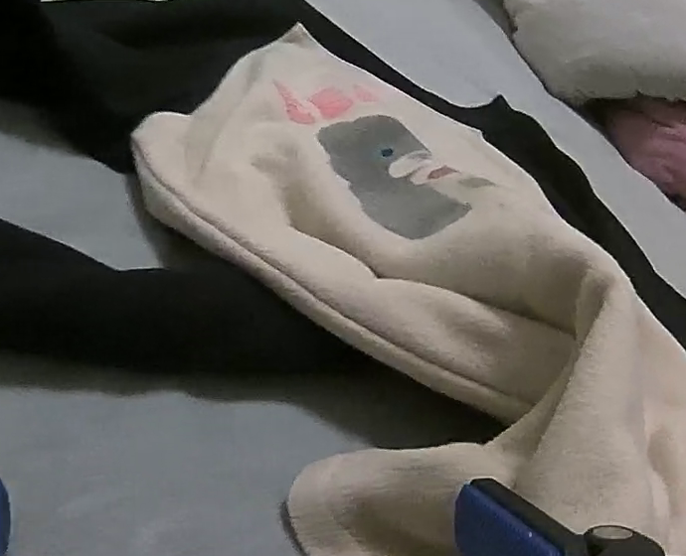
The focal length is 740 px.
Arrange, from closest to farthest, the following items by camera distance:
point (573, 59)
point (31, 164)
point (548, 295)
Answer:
1. point (548, 295)
2. point (31, 164)
3. point (573, 59)

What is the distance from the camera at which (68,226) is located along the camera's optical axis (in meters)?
0.221

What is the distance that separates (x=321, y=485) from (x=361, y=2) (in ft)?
1.604

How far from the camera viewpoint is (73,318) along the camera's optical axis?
174 millimetres

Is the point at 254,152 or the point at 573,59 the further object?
the point at 573,59

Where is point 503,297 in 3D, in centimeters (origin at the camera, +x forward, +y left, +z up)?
(21.5, -4.7, -0.5)

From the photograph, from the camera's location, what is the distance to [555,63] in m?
0.683

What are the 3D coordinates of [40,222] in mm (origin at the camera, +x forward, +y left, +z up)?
(215, 93, 18)

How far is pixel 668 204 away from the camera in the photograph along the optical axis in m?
0.619

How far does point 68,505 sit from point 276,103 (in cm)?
21.1

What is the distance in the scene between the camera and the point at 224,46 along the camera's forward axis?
13.96 inches

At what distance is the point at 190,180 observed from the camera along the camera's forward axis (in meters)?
0.243

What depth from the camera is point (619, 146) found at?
2.207ft

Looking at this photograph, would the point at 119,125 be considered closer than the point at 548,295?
No

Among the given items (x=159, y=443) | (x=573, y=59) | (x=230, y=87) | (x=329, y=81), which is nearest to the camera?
(x=159, y=443)

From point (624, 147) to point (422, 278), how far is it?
1.707 feet

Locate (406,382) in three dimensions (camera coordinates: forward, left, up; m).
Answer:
(0.248, -0.022, -0.035)

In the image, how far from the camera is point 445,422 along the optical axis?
24.3 centimetres

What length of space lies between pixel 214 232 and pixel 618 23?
0.558m

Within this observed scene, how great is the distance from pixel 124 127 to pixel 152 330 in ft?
0.318

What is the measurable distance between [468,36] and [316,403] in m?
0.556

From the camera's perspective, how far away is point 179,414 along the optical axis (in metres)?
0.192

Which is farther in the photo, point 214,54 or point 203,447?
point 214,54
